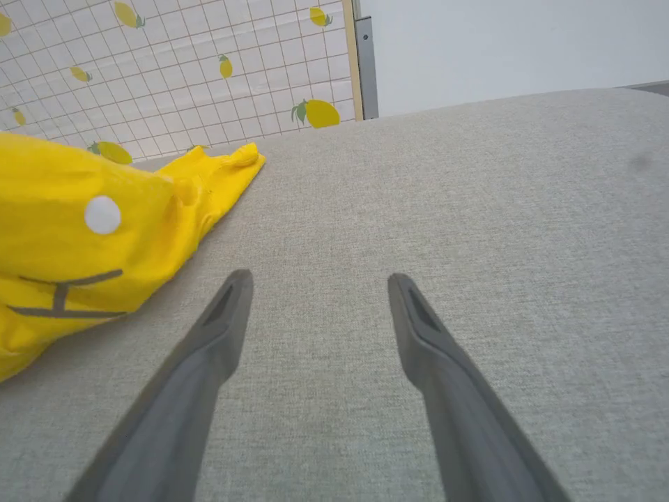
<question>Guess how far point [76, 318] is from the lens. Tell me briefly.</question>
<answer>Around 6.3 inches.</answer>
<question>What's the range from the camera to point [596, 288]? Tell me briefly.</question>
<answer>7.4 inches from the camera.</answer>
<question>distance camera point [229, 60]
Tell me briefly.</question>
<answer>Roughly 30.3 inches from the viewpoint.</answer>
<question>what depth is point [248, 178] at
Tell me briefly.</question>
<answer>It's about 11.4 inches away.</answer>
